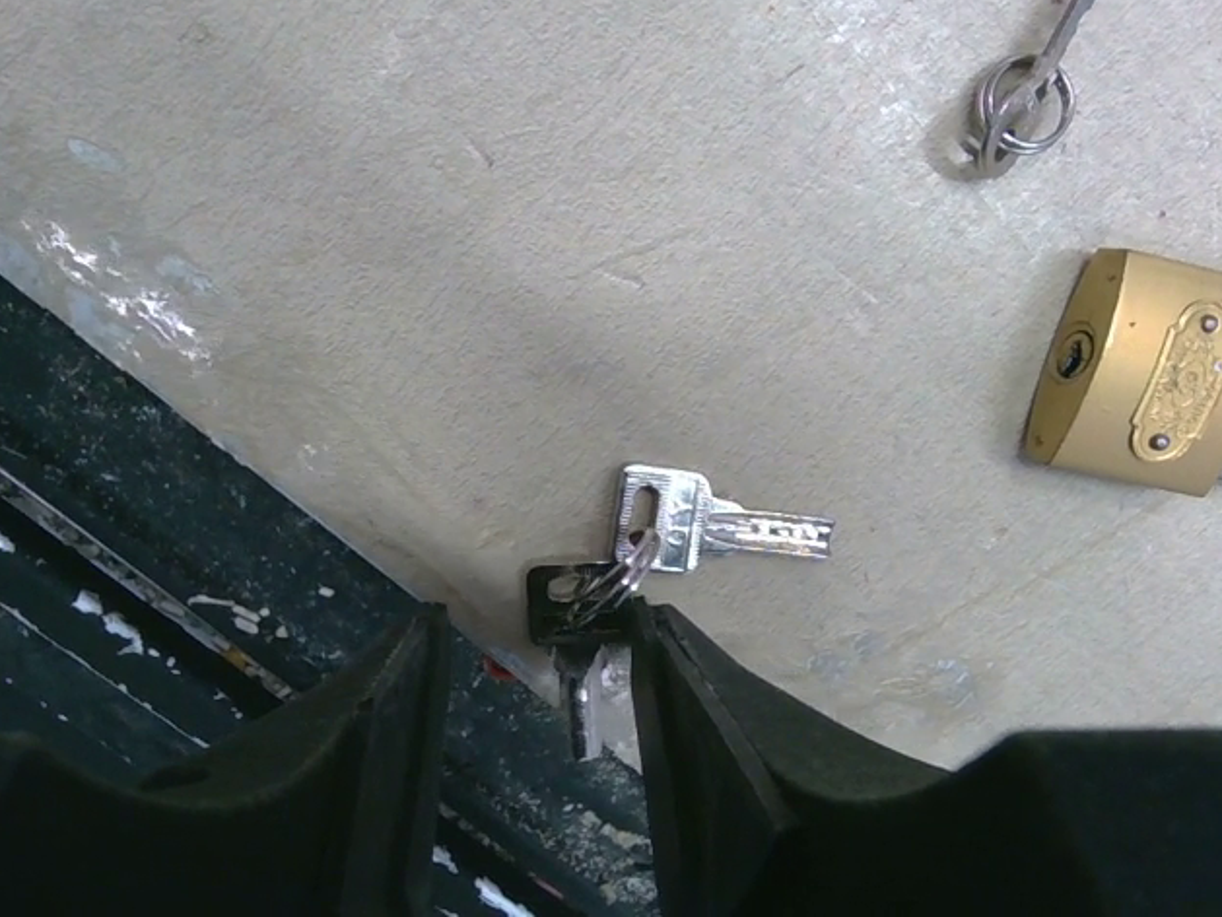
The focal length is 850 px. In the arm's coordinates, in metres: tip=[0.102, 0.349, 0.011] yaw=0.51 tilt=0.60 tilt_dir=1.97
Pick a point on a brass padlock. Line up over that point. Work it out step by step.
Brass padlock: pixel (1176, 325)
Where the gripper would land: (542, 609)
Error right in the picture: about 0.102 m
Error up in the picture: about 0.051 m
Picture right, in the arm's axes = (cos(yaw), sin(yaw)) = (cos(0.51), sin(0.51)) = (0.873, 0.488)
Picture up, in the arm's axes = (-sin(yaw), cos(yaw)) = (-0.488, 0.873)
Move = error right * picture right + error up * picture up = 0.102 * (0.873, 0.488) + 0.051 * (-0.488, 0.873) = (0.064, 0.094) m
Target = tip + move = (0.102, 0.349) + (0.064, 0.094) = (0.166, 0.443) m
Length of the move = sqrt(0.064^2 + 0.094^2) = 0.114 m
Lined up already (within 0.02 m)? 0.114 >= 0.02, so no
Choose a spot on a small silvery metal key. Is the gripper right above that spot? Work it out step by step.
Small silvery metal key: pixel (700, 523)
Where the gripper would land: (542, 609)
Error right in the picture: about 0.028 m
Error up in the picture: about 0.015 m
Picture right, in the arm's axes = (cos(yaw), sin(yaw)) = (cos(0.51), sin(0.51)) = (0.873, 0.488)
Picture up, in the arm's axes = (-sin(yaw), cos(yaw)) = (-0.488, 0.873)
Move = error right * picture right + error up * picture up = 0.028 * (0.873, 0.488) + 0.015 * (-0.488, 0.873) = (0.017, 0.027) m
Target = tip + move = (0.102, 0.349) + (0.017, 0.027) = (0.119, 0.376) m
Length of the move = sqrt(0.017^2 + 0.027^2) = 0.032 m
Lined up (within 0.02 m)? 0.032 >= 0.02, so no
